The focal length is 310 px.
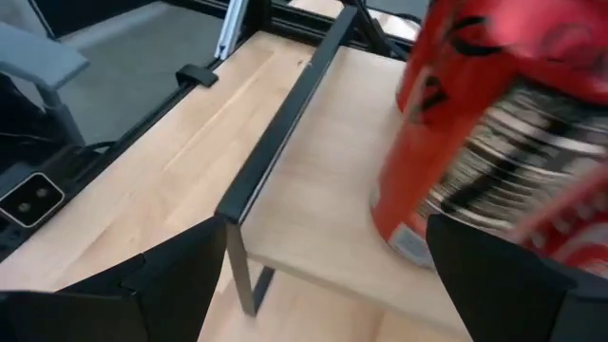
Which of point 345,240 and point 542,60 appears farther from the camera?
point 345,240

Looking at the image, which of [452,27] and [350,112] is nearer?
[452,27]

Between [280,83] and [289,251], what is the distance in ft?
1.15

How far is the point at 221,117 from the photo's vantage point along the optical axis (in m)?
0.40

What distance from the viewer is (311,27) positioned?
20.93 inches

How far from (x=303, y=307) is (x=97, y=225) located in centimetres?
21.7

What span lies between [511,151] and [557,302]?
0.157ft

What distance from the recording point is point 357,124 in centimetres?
20.2

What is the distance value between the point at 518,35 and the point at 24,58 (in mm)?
753

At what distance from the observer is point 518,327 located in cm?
6.8

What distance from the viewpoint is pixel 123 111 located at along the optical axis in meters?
1.53

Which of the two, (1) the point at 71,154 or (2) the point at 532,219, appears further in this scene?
(1) the point at 71,154

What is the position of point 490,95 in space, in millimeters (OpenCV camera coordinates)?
(54, -22, 87)

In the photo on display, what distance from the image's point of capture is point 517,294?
6.8 centimetres

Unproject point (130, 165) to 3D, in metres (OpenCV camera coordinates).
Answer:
(-0.196, -0.007, 0.350)

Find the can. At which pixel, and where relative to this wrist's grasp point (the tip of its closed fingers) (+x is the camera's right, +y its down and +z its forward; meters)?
(475, 142), offset (0.044, -0.028, -0.013)

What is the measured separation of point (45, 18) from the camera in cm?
173.8

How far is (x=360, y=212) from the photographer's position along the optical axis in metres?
0.16
